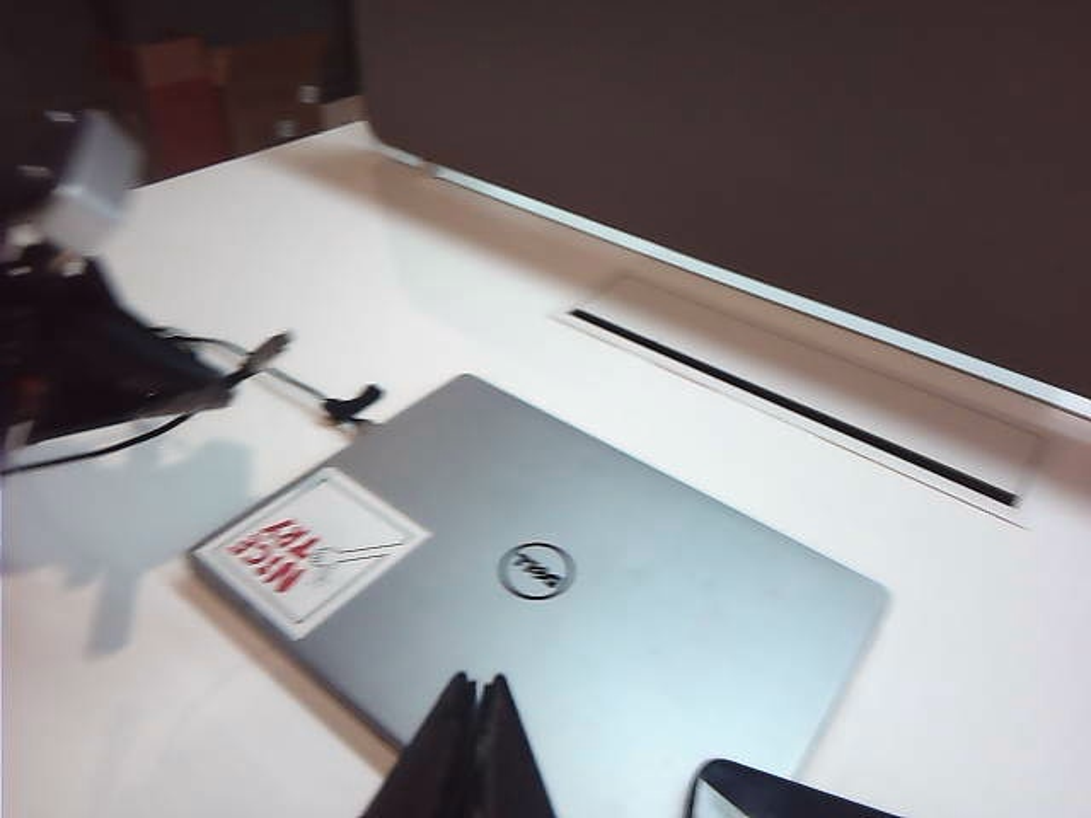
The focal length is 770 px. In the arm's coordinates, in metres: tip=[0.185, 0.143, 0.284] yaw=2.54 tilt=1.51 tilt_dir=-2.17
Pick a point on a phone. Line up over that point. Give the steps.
Phone: pixel (785, 791)
Spot straight below the gripper: below the image
Error right in the image: about 0.120 m
Error up in the image: about 0.122 m
Image right, in the arm's axes = (cos(yaw), sin(yaw)) = (cos(2.54), sin(2.54)) = (-0.824, 0.566)
Image up, in the arm's axes = (-sin(yaw), cos(yaw)) = (-0.566, -0.824)
Move = error right * image right + error up * image up = 0.120 * (-0.824, 0.566) + 0.122 * (-0.566, -0.824) = (-0.168, -0.033) m
Goal = tip + move = (0.185, 0.143) + (-0.168, -0.033) = (0.017, 0.110) m
Distance to move = sqrt((-0.168)^2 + (-0.033)^2) = 0.171 m
Lined up to begin with (within 0.02 m)? 0.171 >= 0.02, so no
